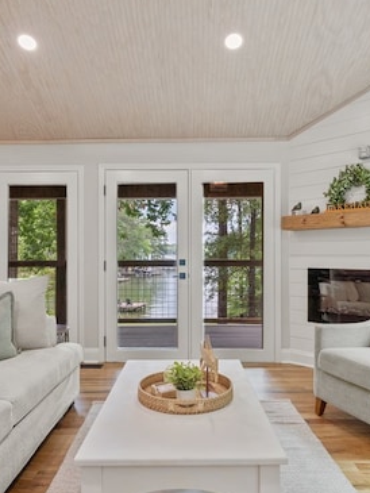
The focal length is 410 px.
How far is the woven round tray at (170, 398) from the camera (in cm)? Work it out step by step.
Endpoints: (137, 391), (233, 396)
True span ≈ 39.5 cm
Span in pixels = √((233 - 137)² + (396 - 391)²) = 96 px
Depth = focal length · true span / span in pixels = 410 · 39.5 / 96 = 168.7 cm
